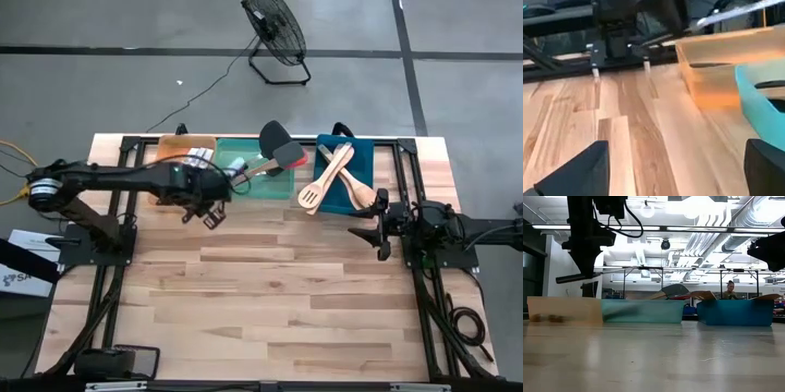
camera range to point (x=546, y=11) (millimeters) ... 1135
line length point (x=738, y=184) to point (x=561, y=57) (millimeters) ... 610
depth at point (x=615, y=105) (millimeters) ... 590
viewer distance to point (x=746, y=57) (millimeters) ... 716
